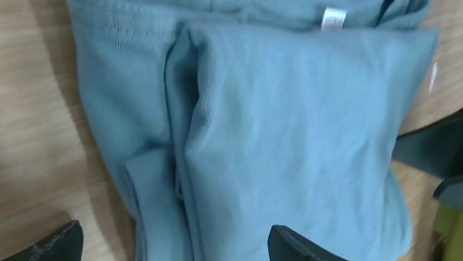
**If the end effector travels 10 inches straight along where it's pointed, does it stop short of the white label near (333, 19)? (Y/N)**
N

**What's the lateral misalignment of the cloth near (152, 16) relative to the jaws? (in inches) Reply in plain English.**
Seen from the wrist camera, the cloth near (152, 16) is offset from the fingertips by 0.3 inches left.

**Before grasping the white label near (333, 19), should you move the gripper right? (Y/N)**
Y

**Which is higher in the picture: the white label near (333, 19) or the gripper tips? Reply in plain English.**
In the picture, the white label near (333, 19) appears higher than the gripper tips.

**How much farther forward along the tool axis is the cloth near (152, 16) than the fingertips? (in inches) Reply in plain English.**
The approach-axis offset between the TCP and the cloth near (152, 16) is 1.6 inches.

